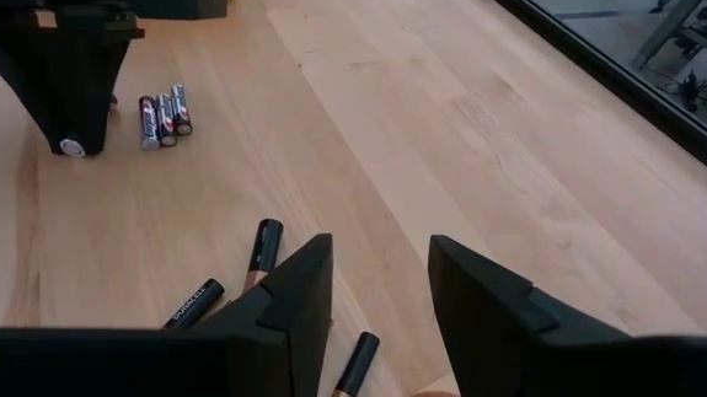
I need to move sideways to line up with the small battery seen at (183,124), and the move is 11.6 cm left.
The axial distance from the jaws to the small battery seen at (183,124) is 15.9 cm.
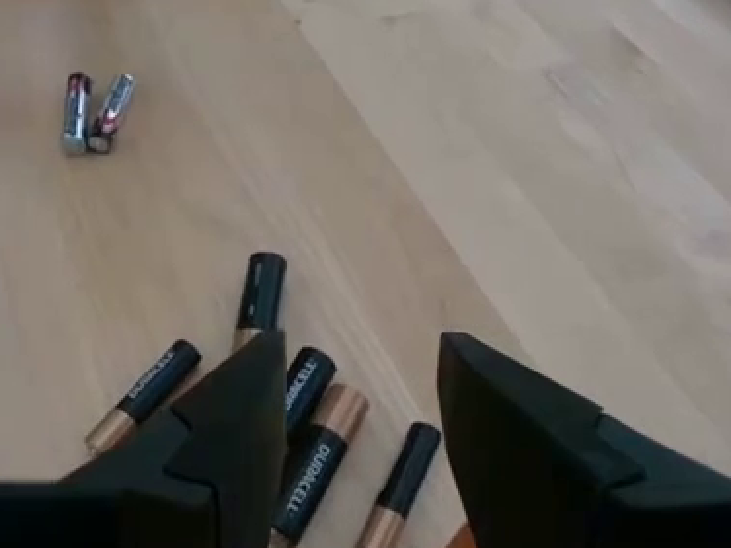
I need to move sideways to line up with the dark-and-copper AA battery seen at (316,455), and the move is 0.8 cm left.
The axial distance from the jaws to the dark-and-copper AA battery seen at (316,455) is 5.5 cm.
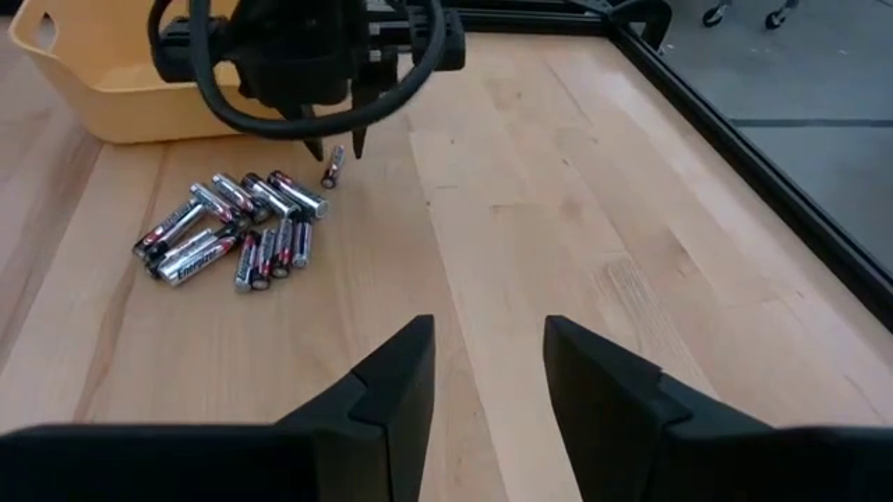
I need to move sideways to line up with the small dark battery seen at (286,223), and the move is 11.7 cm left.
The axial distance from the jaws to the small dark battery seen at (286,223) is 18.8 cm.
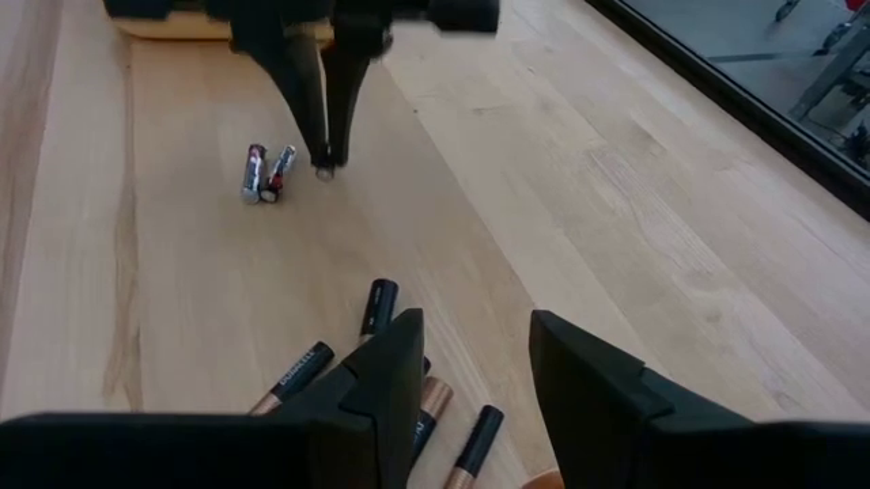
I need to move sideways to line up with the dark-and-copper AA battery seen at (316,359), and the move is 6.4 cm left.
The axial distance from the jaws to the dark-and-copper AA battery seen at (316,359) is 6.7 cm.
